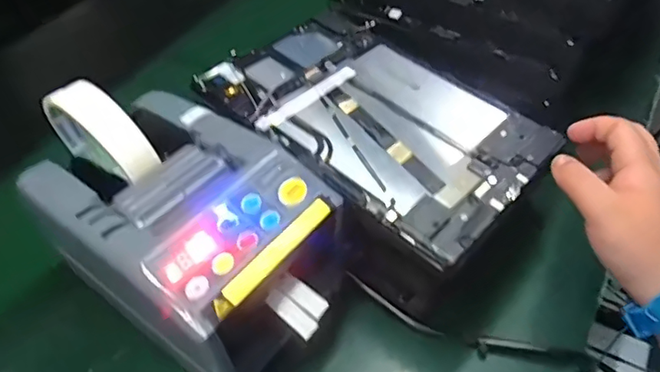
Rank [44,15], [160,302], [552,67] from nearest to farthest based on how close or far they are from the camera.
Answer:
1. [160,302]
2. [552,67]
3. [44,15]

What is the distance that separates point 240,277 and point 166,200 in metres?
0.071

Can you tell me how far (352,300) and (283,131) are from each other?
131 millimetres

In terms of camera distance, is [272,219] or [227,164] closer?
[272,219]

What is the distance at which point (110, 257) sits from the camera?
28.5 cm

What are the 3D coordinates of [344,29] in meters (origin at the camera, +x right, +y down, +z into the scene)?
(0.013, -0.133, 0.458)

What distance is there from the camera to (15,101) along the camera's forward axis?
126.3cm

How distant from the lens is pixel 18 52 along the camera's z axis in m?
1.254

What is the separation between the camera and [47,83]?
1289 millimetres

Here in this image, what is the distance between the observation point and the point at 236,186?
30.4cm

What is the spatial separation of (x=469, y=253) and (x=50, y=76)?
1.242 meters

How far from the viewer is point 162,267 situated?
27.6 centimetres

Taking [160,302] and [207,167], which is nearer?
[160,302]

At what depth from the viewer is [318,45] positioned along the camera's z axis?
44.3 cm

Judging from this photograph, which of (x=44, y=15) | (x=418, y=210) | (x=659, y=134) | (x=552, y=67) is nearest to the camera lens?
(x=418, y=210)

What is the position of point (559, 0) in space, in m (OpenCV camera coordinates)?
(0.179, -0.145, 0.401)

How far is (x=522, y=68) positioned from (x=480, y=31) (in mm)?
50

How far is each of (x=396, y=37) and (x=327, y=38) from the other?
0.286 feet

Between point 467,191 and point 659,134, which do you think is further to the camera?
point 659,134

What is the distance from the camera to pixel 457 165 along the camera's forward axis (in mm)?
358

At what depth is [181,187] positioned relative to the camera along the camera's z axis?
32.3 centimetres

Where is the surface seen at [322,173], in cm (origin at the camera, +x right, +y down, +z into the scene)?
(-0.4, -0.8, 35.2)

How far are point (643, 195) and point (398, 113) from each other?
0.173 metres
